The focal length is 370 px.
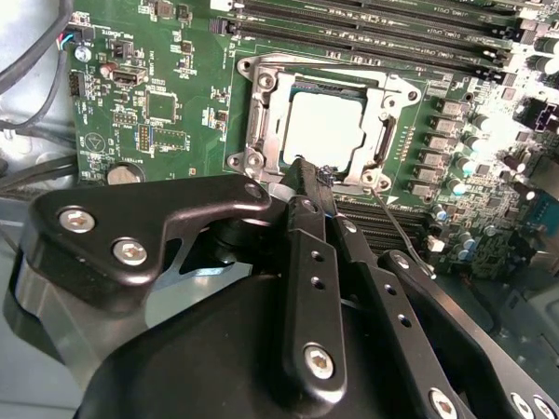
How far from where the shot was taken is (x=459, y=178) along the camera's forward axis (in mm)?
229

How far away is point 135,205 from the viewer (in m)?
0.085

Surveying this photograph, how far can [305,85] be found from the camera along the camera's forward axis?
198 millimetres

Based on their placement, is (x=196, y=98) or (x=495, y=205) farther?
(x=495, y=205)

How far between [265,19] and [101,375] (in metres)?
0.177

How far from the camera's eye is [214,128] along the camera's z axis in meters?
0.215

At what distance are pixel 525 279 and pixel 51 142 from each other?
324mm

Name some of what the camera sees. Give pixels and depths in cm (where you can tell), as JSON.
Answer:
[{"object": "cpu cover", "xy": [389, 101], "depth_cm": 20.2}, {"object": "thin wire locking lever", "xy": [405, 238]}]

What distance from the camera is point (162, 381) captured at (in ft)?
0.187

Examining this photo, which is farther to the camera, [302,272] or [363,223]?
[363,223]

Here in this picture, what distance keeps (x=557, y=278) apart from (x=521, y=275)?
0.026m

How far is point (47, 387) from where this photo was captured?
0.252m

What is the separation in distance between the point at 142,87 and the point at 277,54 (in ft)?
0.255

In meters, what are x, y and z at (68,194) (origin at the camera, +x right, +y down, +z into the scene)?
(-0.045, -0.003, 0.078)

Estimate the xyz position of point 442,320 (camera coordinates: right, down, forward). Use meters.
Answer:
(0.043, 0.030, 0.098)

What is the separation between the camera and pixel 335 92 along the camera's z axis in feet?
0.659

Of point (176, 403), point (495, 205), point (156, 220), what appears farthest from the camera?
point (495, 205)

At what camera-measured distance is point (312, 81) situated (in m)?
0.198
